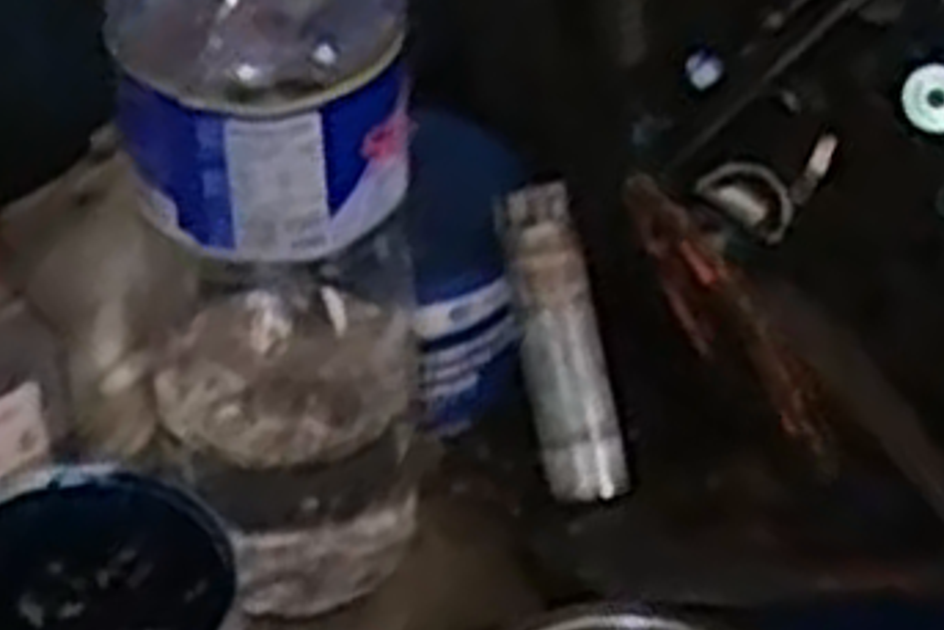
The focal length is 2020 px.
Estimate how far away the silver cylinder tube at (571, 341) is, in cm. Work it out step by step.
Edge pixels: (528, 185), (593, 503)
Real span ≈ 11.7 cm
Span in the image = √((593 - 528)² + (503 - 185)²) = 325 px
Depth = focal length · real span / span in the image = 2020 · 11.7 / 325 = 72.7 cm
